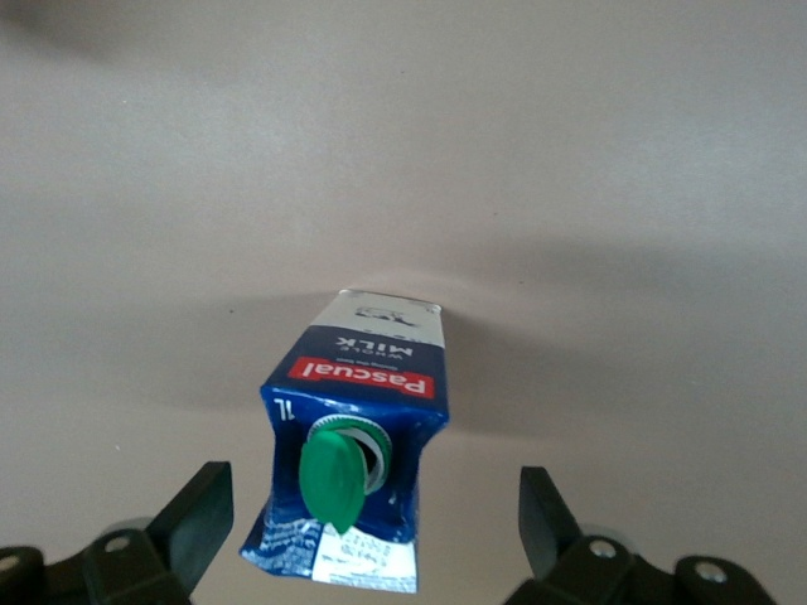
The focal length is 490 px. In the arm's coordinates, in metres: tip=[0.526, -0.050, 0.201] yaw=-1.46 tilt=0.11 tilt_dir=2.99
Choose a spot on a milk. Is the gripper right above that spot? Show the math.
Milk: pixel (359, 417)
Spot straight below the gripper: (378, 481)
Offset right in the image ≈ -0.006 m
Offset up in the image ≈ 0.022 m
Image right, in the arm's axes = (cos(yaw), sin(yaw)) = (cos(-1.46), sin(-1.46)) = (0.111, -0.994)
Image up, in the arm's axes = (-sin(yaw), cos(yaw)) = (0.994, 0.111)
Move = offset right · image right + offset up · image up = -0.006 · (0.111, -0.994) + 0.022 · (0.994, 0.111) = (0.021, 0.008) m
New position = tip + move = (0.526, -0.050) + (0.021, 0.008) = (0.547, -0.042) m
Length of the move = √(0.021² + 0.008²) = 0.022 m
Lined up (within 0.02 m)? 0.022 ≥ 0.02, so no
